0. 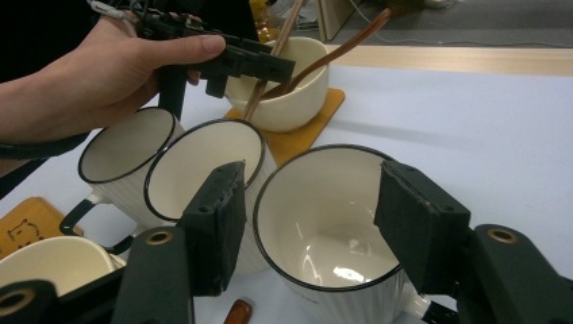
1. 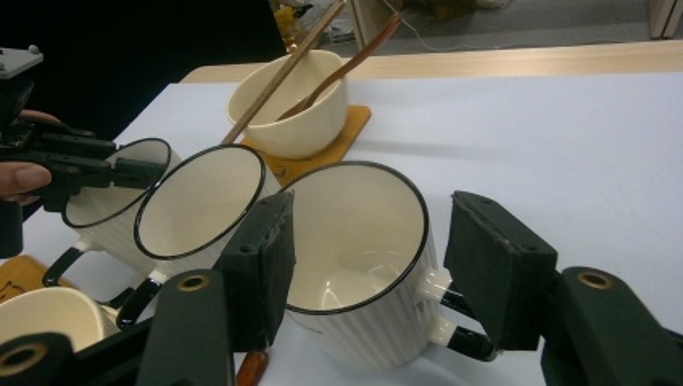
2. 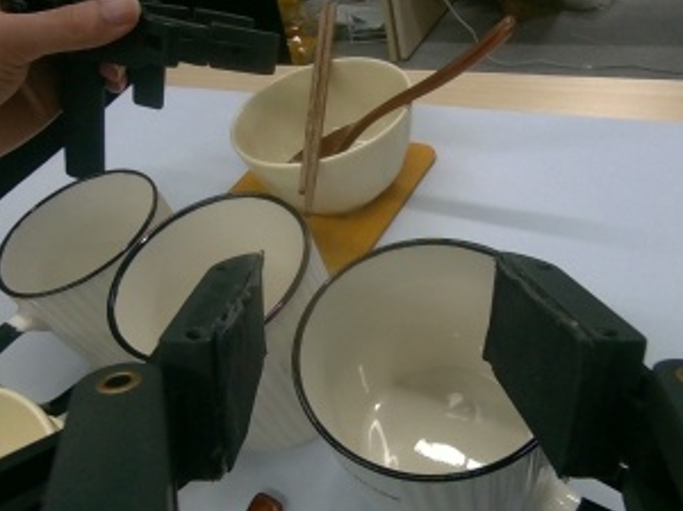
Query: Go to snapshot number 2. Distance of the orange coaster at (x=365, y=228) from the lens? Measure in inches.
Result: Looking through the camera, the orange coaster at (x=365, y=228) is about 12.9 inches away.
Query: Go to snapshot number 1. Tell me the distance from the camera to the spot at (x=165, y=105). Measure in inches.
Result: Along the camera's viewing axis, the spot at (x=165, y=105) is 21.7 inches out.
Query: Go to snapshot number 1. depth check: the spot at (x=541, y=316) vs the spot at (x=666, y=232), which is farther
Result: Between the spot at (x=541, y=316) and the spot at (x=666, y=232), the object deeper in the scene is the spot at (x=666, y=232).
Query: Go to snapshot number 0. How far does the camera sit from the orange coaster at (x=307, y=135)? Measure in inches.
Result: The distance between the lens and the orange coaster at (x=307, y=135) is 12.7 inches.
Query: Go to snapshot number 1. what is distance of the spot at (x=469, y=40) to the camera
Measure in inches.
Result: Judging by eye, the spot at (x=469, y=40) is 65.1 inches from the camera.
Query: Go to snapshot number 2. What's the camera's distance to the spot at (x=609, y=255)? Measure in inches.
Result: The range from the camera to the spot at (x=609, y=255) is 10.8 inches.
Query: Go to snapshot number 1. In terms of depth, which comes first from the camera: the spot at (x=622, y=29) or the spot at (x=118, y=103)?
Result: Looking at the spot at (x=622, y=29) and the spot at (x=118, y=103), the camera sits closer to the spot at (x=118, y=103).
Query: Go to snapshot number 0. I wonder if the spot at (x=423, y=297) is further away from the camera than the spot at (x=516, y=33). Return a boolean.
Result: False
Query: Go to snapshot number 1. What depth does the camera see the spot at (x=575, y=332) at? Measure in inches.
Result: From where the picture was taken, the spot at (x=575, y=332) is about 2.3 inches away.
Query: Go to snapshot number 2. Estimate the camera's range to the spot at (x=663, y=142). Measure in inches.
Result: The spot at (x=663, y=142) appears at a camera distance of 12.7 inches.
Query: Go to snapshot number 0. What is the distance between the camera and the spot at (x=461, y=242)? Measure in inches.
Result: In camera coordinates, the spot at (x=461, y=242) has a depth of 2.7 inches.
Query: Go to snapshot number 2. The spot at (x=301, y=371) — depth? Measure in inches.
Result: The distance between the lens and the spot at (x=301, y=371) is 6.4 inches.
